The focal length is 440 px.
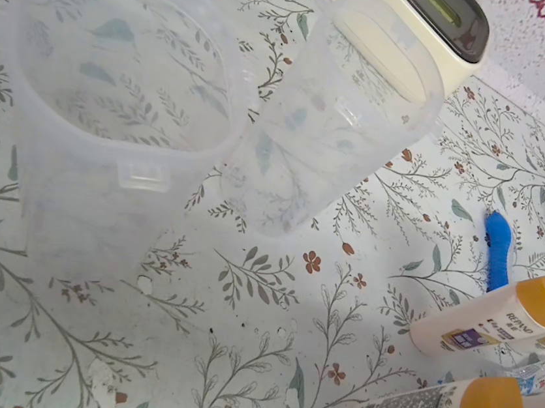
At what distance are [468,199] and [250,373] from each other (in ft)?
0.986

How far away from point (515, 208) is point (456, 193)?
98 mm

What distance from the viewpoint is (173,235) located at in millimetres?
284

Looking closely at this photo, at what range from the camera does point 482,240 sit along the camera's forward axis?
43.0 centimetres

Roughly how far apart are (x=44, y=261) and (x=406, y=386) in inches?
9.95

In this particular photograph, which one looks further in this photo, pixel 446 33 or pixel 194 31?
pixel 446 33

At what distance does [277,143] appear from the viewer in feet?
0.858

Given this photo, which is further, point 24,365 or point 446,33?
point 446,33

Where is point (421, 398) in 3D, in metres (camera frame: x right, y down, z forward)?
(0.087, 0.107, 0.238)

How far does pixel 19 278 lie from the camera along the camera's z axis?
23.5 cm

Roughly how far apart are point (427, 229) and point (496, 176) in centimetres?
15.2

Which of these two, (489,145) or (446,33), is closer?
(446,33)

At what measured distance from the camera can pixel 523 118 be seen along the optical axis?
57.3 centimetres

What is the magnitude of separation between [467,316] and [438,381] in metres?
0.062

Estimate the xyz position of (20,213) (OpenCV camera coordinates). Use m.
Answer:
(-0.135, 0.007, 0.250)

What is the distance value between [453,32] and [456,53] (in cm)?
2.2

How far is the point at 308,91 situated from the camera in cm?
22.7

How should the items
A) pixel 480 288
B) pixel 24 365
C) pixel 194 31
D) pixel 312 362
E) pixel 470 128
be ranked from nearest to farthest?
pixel 194 31 < pixel 24 365 < pixel 312 362 < pixel 480 288 < pixel 470 128

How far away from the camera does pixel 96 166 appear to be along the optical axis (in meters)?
0.149

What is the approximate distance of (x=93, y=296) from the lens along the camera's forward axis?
0.807 ft

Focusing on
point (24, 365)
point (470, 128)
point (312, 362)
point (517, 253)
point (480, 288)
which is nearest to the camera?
point (24, 365)

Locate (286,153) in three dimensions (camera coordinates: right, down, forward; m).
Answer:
(0.009, -0.026, 0.259)

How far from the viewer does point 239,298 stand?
28.5 cm
